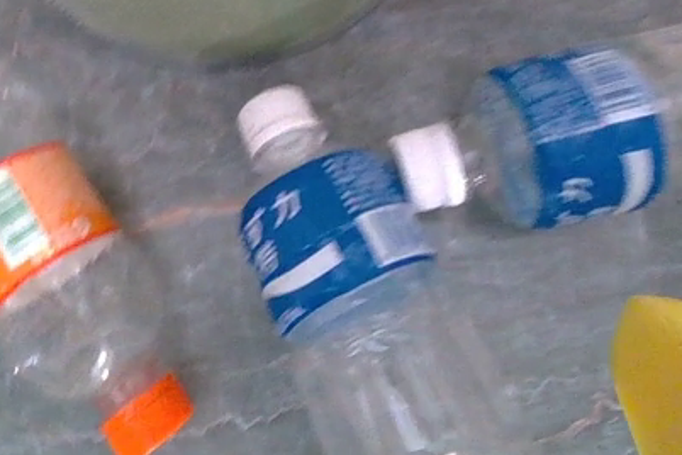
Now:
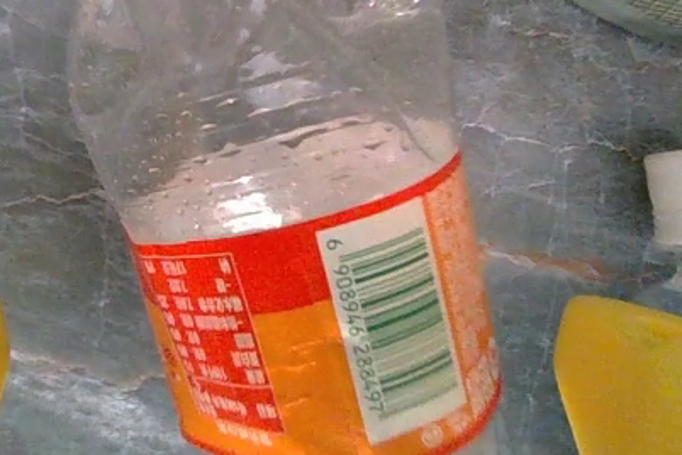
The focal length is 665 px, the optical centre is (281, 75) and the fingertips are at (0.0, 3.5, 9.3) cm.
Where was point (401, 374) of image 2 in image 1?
[15, 236]
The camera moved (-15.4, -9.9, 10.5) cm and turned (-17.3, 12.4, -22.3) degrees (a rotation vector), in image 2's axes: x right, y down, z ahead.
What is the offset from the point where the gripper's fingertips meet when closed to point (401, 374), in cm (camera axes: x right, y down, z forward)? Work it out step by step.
In image 1: (15, 236)
Lens distortion: small
Without the rotation = (15, 236) rotated by (17.3, -12.4, 22.3) degrees = (-175, -113)
Shift in x = -175 - 401 = -576 px
Pixels from centre = -175 - 281 = -456 px
Depth = (focal length * move right - pixels from centre * move ahead) / shift = (665 * (-15.4) - (-456) * 10.5) / (-576) = (-10241 - (-4788)) / (-576) = -5453 / (-576) = 9.5 cm
Right of the camera = (x - centre x) * depth / focal length = (401 - 281) * 9.5 / 665 = 1.7 cm
Down from the camera = (y - centre y) * depth / focal length = (374 - 75) * 9.5 / 665 = 4.3 cm
From the fingertips = (right, down, depth) - fingertips = (1.7, 4.3, 9.5) - (0.0, 3.5, 9.3) = (1.7, 0.8, 0.2) cm
Between the fingers? yes
